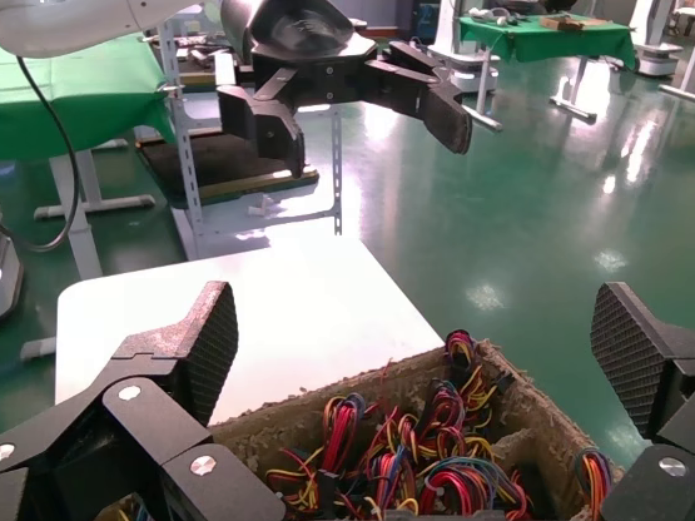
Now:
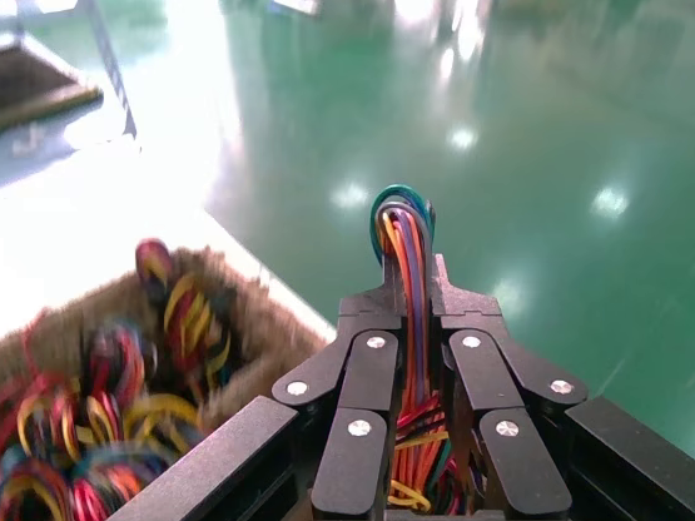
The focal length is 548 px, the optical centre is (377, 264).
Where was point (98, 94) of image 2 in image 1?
[316, 178]
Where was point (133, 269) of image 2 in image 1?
[442, 346]
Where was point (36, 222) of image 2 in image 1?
[288, 280]
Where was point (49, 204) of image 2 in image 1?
[297, 268]
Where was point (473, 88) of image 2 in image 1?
[631, 215]
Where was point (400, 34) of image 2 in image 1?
[567, 156]
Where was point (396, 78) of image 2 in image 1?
[561, 195]
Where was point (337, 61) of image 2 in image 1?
[507, 172]
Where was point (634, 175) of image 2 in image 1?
out of view
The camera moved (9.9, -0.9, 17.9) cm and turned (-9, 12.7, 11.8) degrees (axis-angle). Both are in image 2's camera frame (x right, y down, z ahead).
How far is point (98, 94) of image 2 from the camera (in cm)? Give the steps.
Same point in image 1: (316, 178)
Lens distortion: small
Corrected for the turn = (316, 178) rotated by (9, -12.7, -11.8) degrees = (156, 109)
Shift in x = 156 − 98 = 58 px
Pixels from centre = 156 − 377 = -221 px
Depth = (focal length × move right − pixels from centre × move ahead) ÷ shift = (548 × 9.9 − (-221) × 17.9) ÷ 58 = (5425.2 − (-3955.9)) ÷ 58 = 9381.1 ÷ 58 = 161.7 cm
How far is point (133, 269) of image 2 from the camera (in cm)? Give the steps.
Same point in image 1: (442, 346)
Lens distortion: small
Corrected for the turn = (442, 346) rotated by (9, -12.7, -11.8) degrees = (327, 257)
Shift in x = 327 − 133 = 194 px
Pixels from centre = 327 − 377 = -50 px
Depth = (focal length × move right − pixels from centre × move ahead) ÷ shift = (548 × 9.9 − (-50) × 17.9) ÷ 194 = (5425.2 − (-895)) ÷ 194 = 6320.2 ÷ 194 = 32.6 cm
